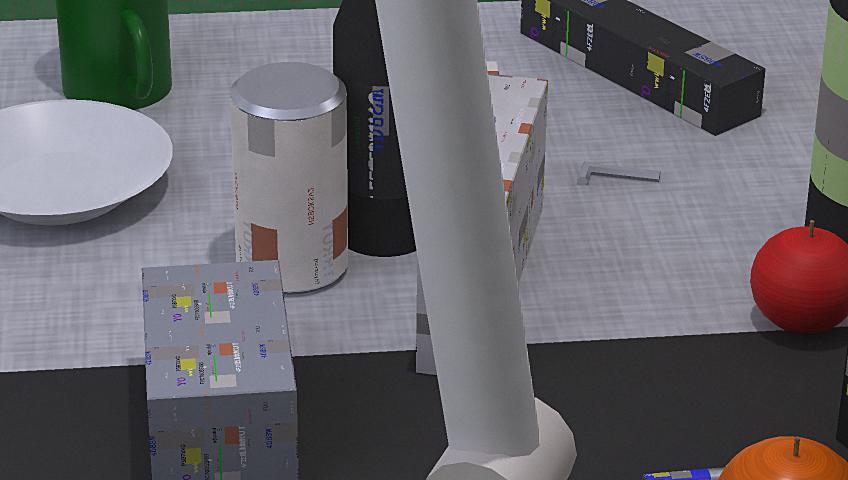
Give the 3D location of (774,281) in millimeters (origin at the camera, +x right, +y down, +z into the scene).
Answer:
(196, 23, 1316)

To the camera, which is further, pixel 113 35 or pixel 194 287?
pixel 113 35

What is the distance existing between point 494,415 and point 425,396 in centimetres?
28.6

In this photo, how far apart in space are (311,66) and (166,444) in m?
0.268

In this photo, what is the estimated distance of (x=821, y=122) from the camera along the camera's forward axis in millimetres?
1387

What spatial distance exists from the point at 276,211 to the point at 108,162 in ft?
0.644

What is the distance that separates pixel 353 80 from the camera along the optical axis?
135.4 cm

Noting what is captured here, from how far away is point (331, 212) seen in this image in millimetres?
1353

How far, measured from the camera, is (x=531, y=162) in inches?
54.35

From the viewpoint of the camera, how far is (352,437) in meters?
1.256

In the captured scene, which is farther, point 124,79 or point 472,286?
point 124,79

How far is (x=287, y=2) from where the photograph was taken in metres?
3.082

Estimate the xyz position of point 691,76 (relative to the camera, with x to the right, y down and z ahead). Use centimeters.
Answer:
(17.4, -10.7, 153.8)

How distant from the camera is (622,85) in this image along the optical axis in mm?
1596

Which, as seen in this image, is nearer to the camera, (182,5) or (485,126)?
(485,126)

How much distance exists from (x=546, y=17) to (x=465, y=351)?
2.227 feet

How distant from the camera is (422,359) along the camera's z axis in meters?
1.301
